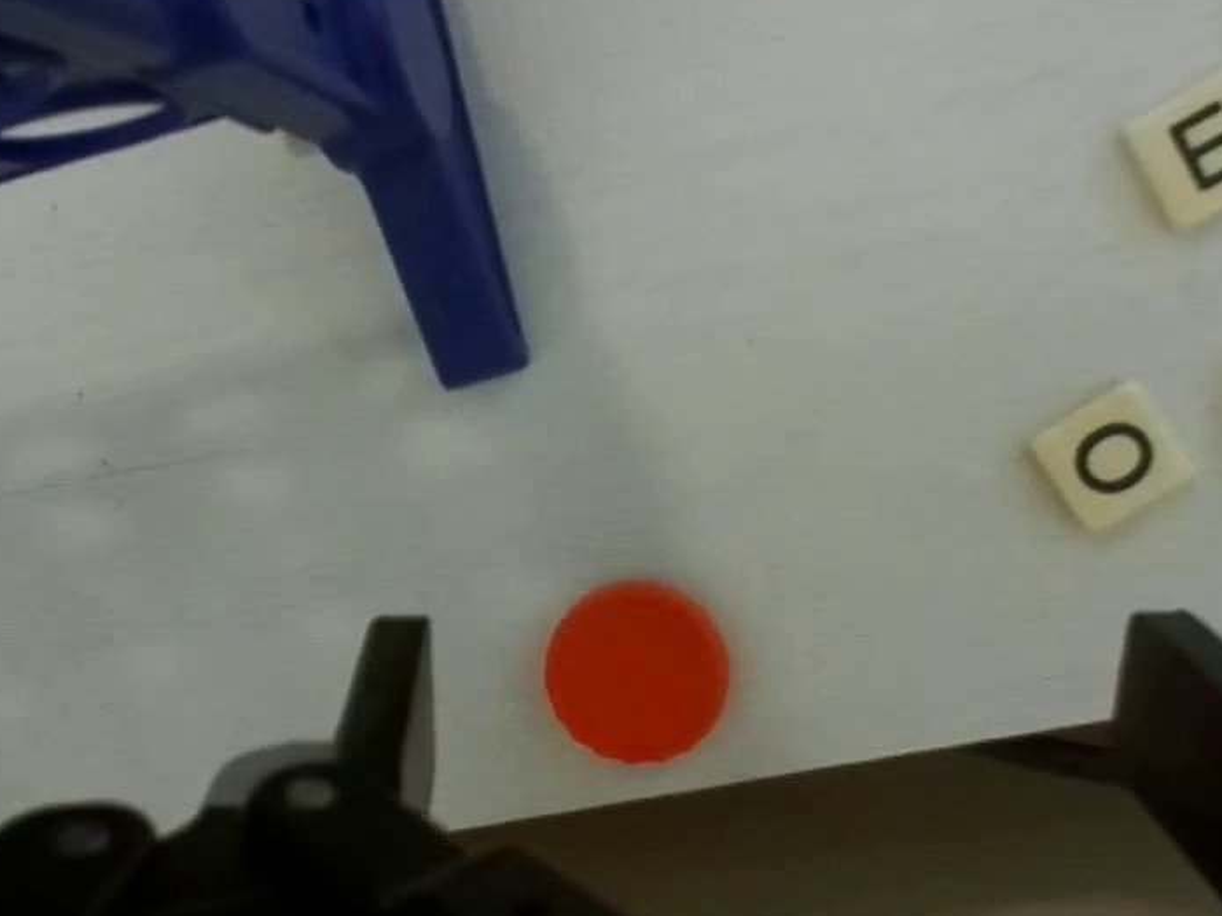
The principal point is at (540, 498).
**Question:** In the camera's frame, with x right, y forward, z up, what is the (x, y, z) position of the orange disc in centimetres?
**Answer:** (1.7, 22.1, -2.6)

